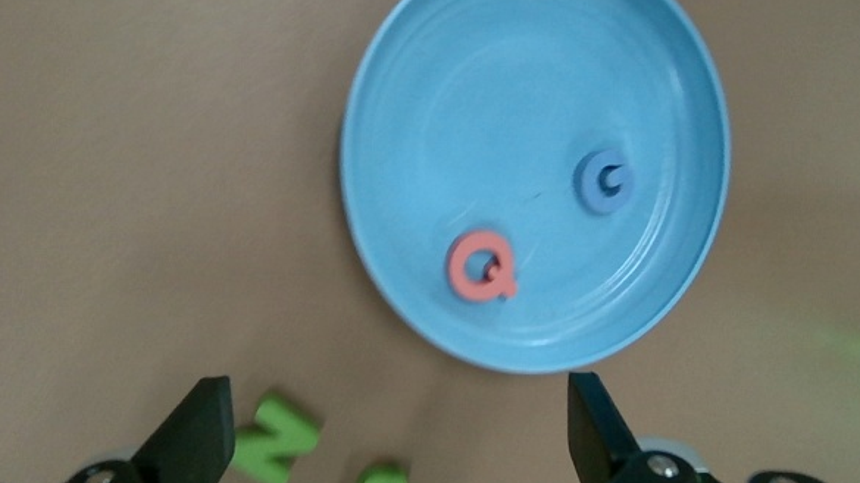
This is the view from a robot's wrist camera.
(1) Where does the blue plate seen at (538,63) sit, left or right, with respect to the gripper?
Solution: right
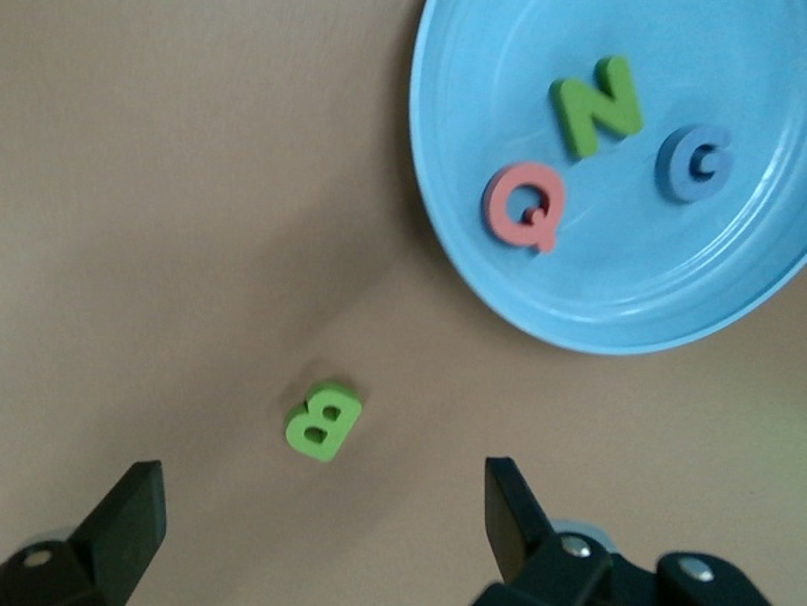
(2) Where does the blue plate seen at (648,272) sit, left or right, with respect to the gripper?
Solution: right
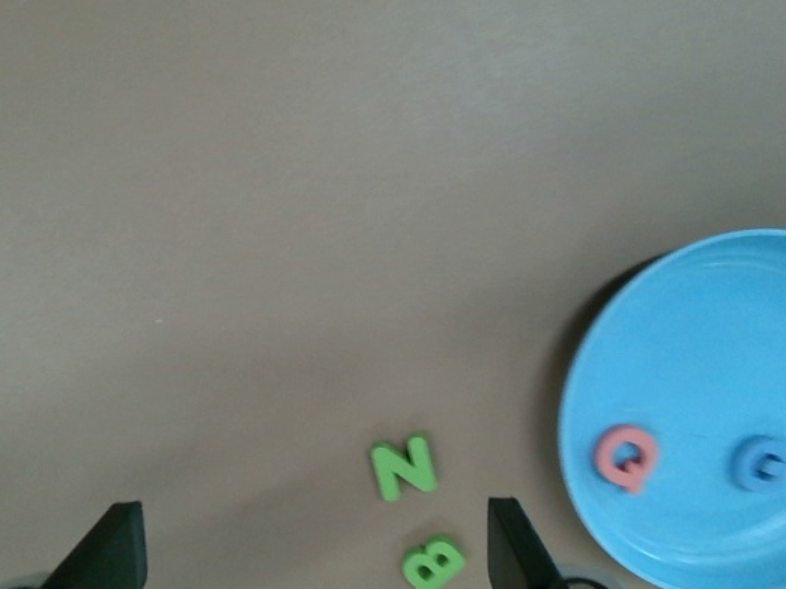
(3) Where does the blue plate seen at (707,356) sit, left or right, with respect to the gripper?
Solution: right
